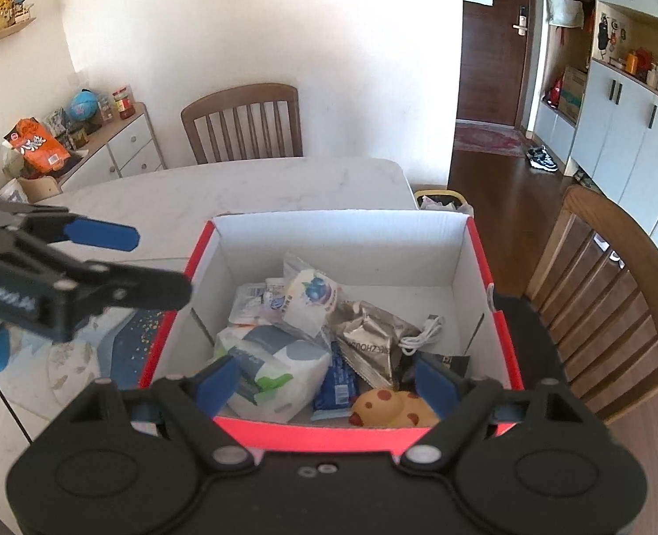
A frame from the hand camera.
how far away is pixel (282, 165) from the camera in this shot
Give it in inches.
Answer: It's roughly 24.8 in from the lens.
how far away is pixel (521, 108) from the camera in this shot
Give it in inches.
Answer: It's roughly 93.7 in from the lens.
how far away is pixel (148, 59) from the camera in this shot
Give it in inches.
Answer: It's roughly 39.1 in from the lens.
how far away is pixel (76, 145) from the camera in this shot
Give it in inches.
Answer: It's roughly 37.3 in from the lens.
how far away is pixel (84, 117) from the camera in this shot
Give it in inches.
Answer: It's roughly 40.4 in from the lens.
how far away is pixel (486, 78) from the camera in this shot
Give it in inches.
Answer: It's roughly 90.1 in from the lens.
